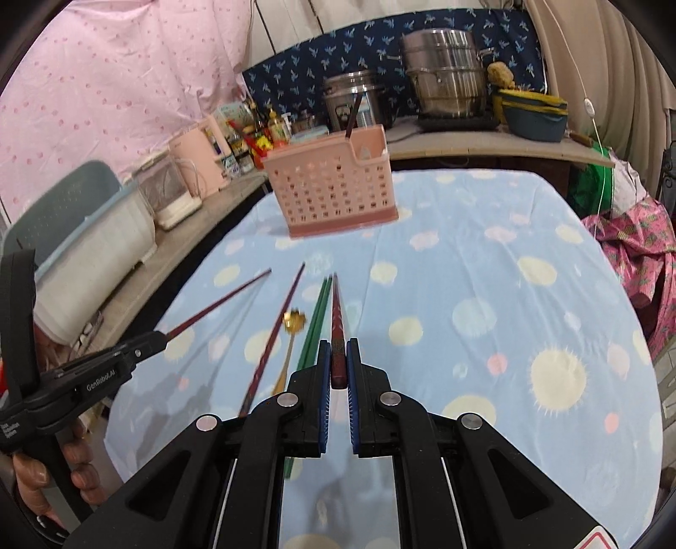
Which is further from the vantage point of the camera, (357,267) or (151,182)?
(151,182)

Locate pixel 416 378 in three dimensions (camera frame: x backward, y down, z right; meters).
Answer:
(-0.207, 0.081, 0.066)

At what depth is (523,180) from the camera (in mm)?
414

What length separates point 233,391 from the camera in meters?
0.242

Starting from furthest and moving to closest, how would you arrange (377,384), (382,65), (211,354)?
(382,65)
(211,354)
(377,384)

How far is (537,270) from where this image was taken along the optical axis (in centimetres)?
24.5

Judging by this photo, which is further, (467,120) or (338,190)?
(467,120)

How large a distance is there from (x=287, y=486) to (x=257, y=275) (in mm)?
292

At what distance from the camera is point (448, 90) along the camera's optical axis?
0.590 meters

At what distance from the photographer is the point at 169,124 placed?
2.290 ft

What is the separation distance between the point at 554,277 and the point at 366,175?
288mm

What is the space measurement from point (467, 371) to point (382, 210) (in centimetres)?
27.9

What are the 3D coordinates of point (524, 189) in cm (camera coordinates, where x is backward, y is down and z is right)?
(-38.8, -18.2, 35.5)

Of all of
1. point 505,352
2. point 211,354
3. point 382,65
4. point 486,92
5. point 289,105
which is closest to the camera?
point 505,352

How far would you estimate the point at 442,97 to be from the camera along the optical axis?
2.033 ft

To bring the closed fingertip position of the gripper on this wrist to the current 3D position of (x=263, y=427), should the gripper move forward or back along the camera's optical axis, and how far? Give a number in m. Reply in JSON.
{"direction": "back", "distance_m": 0.072}

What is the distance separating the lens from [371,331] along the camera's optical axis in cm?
25.7

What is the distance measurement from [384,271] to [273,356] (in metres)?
0.162

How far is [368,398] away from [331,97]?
1026 millimetres

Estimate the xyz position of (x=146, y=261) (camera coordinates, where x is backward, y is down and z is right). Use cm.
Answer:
(-49.0, -5.2, -45.3)

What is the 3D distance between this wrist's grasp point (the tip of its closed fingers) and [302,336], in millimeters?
154

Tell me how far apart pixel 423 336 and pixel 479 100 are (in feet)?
2.747

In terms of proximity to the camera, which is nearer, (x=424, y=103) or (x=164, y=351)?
(x=164, y=351)

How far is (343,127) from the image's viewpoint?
0.861 meters

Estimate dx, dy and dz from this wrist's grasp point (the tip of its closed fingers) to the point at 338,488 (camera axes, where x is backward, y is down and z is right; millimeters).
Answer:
(-24, 118, -2)

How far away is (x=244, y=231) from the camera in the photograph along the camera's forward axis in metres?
0.502

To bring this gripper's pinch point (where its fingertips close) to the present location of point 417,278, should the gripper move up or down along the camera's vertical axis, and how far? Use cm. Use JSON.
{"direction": "up", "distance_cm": 4.3}
